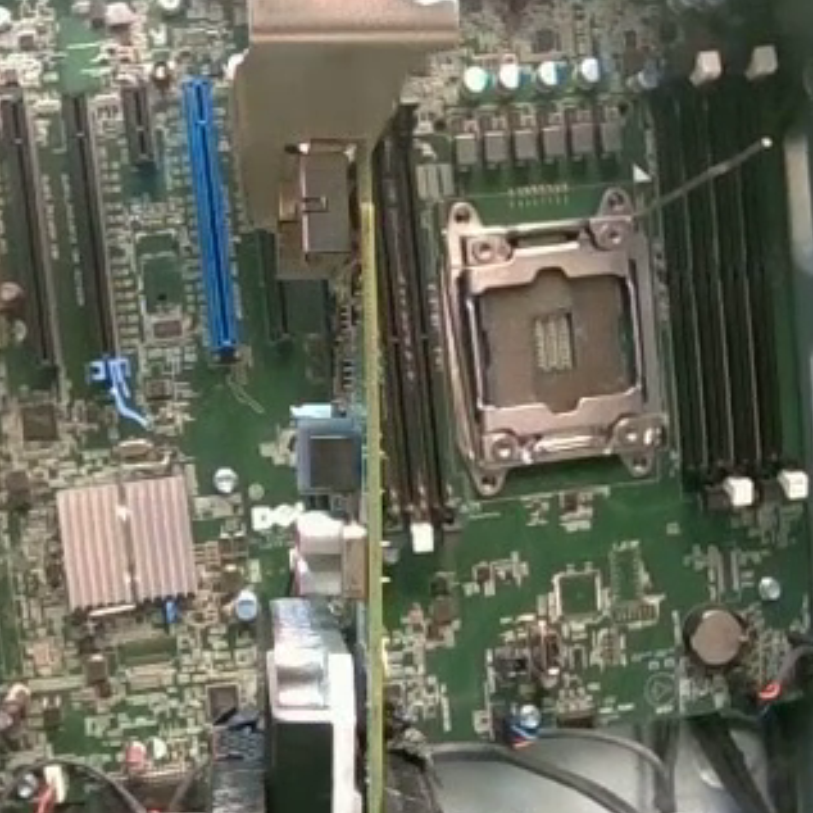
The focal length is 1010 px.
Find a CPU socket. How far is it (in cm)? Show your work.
Position in the image: (552, 303)
Opposite edges: (543, 224), (564, 459)
Apparent size = √((564 - 543)² + (459 - 224)²) = 236 px
Physical size ≈ 8.3 cm
Distance = focal length · physical size / apparent size = 1010 · 8.3 / 236 = 35.5 cm
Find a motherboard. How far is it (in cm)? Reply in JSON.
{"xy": [147, 452], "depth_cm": 35.1}
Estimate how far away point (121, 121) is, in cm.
34.5
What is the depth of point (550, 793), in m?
0.378
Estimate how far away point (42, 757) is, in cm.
35.8
